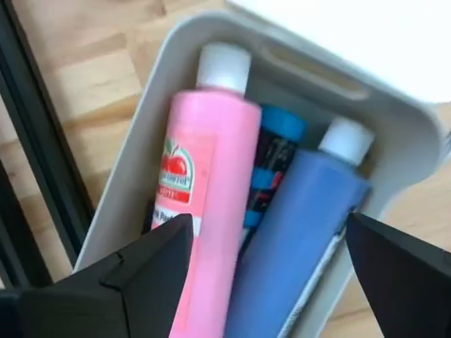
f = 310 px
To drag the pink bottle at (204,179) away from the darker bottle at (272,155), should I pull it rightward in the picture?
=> no
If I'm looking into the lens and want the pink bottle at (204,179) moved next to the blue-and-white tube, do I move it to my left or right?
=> left
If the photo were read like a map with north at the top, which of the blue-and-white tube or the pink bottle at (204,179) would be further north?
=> the pink bottle
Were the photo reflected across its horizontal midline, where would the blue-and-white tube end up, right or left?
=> right
